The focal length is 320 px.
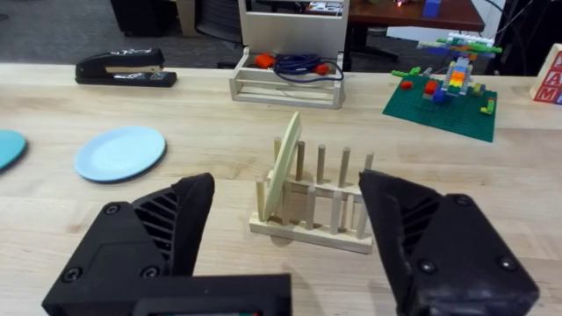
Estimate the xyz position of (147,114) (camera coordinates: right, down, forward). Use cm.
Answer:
(-22.4, -6.3, 52.2)

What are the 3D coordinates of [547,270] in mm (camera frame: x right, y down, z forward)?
(252, 113, 308)

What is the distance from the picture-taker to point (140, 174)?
0.41 metres

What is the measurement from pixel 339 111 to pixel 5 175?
1.554 ft

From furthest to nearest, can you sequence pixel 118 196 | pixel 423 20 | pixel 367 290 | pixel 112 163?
pixel 423 20 > pixel 112 163 > pixel 118 196 > pixel 367 290

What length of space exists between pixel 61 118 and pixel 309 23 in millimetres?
433

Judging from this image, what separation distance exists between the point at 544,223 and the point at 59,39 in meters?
3.99

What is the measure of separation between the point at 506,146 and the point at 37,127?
0.70m

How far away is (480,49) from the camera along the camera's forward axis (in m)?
0.48

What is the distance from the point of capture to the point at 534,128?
48.7 centimetres

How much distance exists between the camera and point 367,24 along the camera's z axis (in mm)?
1268

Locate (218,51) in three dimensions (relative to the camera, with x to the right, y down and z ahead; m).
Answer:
(-0.607, -0.933, 2.930)

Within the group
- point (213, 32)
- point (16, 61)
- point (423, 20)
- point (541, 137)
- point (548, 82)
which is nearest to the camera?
point (541, 137)

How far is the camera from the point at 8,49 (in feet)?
9.87

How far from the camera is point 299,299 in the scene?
0.941ft

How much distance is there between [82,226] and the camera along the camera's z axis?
0.35 m

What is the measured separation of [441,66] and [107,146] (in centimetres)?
266.0

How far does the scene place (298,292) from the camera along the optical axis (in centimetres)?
29.2

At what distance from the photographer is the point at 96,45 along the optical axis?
3067 millimetres

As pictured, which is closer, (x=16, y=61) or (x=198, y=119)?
(x=198, y=119)

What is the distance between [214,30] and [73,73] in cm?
149.0

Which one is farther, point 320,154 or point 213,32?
point 213,32

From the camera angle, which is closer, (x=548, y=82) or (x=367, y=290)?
(x=367, y=290)
